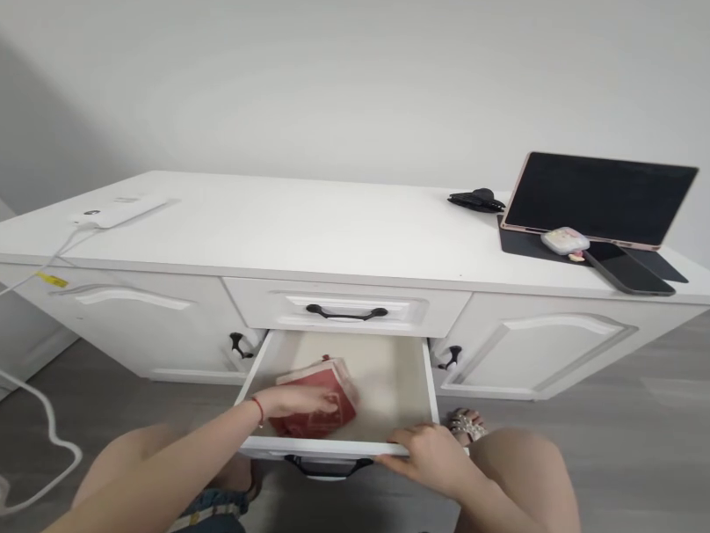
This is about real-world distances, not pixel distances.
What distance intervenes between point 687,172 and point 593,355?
50.2 cm

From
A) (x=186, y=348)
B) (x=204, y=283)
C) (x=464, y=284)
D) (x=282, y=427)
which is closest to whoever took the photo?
(x=464, y=284)

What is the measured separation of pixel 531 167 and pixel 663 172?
0.200 metres

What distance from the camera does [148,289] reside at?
19.31 inches

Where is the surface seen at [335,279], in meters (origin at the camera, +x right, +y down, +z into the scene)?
(-0.028, 0.024, 0.411)

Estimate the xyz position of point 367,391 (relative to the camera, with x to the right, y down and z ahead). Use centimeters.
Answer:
(2.9, 35.2, 60.6)

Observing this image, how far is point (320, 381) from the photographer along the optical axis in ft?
2.002

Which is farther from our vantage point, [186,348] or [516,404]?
[516,404]

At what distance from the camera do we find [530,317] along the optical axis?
48.0 cm

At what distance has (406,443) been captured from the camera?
38.5 centimetres

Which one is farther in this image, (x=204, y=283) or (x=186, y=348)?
(x=186, y=348)

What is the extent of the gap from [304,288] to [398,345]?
40.0 cm

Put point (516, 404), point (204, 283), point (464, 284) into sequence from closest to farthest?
point (464, 284)
point (204, 283)
point (516, 404)

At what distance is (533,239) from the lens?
0.487m

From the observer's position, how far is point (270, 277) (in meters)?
0.423

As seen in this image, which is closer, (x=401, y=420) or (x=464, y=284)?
(x=464, y=284)

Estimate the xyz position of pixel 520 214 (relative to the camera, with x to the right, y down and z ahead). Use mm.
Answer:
(321, -133, 502)

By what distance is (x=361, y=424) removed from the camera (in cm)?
55.6

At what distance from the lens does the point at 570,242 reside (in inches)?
16.90

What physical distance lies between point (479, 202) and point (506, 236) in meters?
0.140

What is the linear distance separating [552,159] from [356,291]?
46.3 centimetres

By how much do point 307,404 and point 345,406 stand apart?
20.4cm

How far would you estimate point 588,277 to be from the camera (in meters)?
0.392
